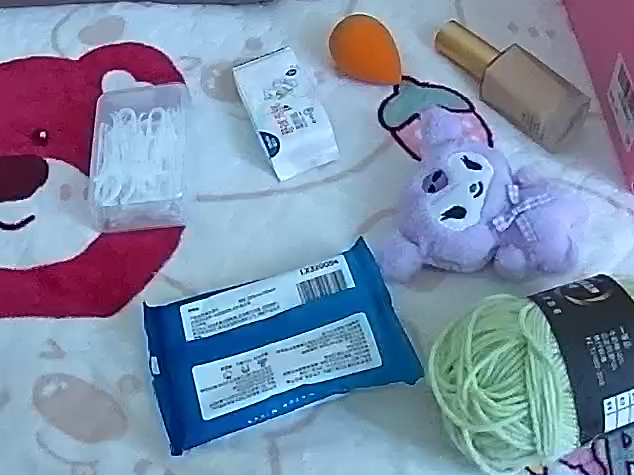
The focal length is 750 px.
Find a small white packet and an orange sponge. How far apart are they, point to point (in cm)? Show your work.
Small white packet: pixel (273, 84), depth ≈ 44.6 cm
Orange sponge: pixel (362, 48), depth ≈ 44.3 cm
Difference in the image plane ≈ 6.0 cm
Depth difference = 44.6 − 44.3 = 0.3 cm
Total distance = √(difference in the image plane² + depth difference²) = √(6.0² + 0.3²) = 6.0 cm
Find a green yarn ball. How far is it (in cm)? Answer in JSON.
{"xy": [501, 386], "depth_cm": 30.5}
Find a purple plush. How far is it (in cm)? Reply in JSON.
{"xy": [467, 210], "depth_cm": 37.8}
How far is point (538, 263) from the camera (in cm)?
37.5
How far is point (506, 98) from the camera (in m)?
0.439
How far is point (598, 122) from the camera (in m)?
0.446
